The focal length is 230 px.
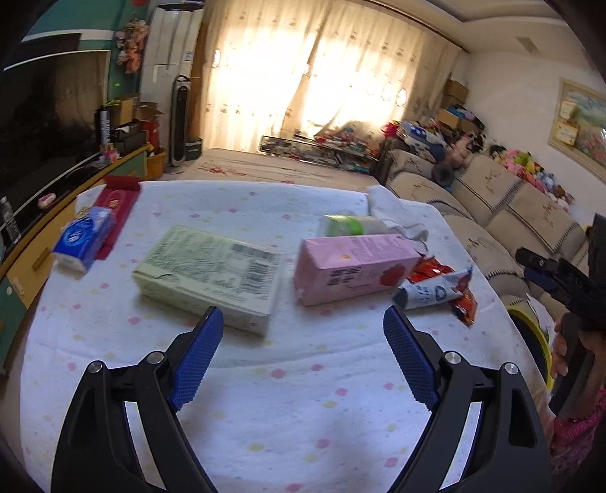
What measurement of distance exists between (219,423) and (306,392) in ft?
0.209

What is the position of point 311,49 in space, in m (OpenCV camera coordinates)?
(0.116, -2.191, 1.850)

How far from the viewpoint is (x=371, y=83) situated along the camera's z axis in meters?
2.081

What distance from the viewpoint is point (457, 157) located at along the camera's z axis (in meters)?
1.835

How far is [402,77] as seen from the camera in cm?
199.7

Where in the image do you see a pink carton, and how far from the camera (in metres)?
(352, 265), 0.186 metres

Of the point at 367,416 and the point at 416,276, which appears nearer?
the point at 367,416

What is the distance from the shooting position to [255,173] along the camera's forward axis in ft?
5.963

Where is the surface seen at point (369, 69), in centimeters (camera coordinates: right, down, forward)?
(78.2, -204.2, 197.5)

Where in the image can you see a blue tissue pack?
[83, 238]

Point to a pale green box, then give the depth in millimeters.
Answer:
[208,273], 166 millimeters

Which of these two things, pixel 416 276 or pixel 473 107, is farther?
pixel 473 107

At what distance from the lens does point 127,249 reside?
0.648 feet

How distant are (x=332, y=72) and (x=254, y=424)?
9.374 feet

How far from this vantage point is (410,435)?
0.118 meters

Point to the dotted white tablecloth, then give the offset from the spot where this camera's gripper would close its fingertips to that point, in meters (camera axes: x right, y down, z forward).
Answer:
[303,379], offset (0.002, 0.057, 0.017)

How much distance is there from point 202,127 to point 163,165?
76.6cm

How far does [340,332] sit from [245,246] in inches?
4.32

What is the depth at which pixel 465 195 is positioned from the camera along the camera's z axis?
1.669 meters

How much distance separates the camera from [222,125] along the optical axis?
2.315 metres

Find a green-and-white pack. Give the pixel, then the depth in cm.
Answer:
(344, 224), 24.0 cm

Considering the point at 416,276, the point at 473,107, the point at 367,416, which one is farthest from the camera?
the point at 473,107
